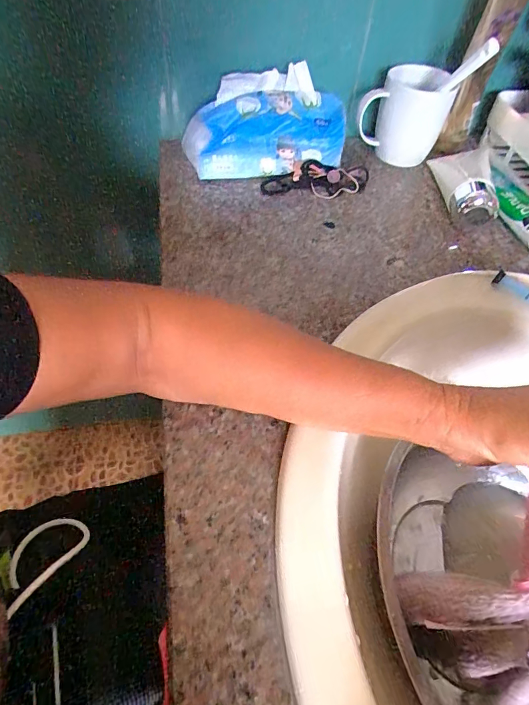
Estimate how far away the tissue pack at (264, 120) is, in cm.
50.5
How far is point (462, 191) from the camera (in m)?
0.47
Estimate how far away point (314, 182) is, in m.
0.51
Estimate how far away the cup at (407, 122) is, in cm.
55.0
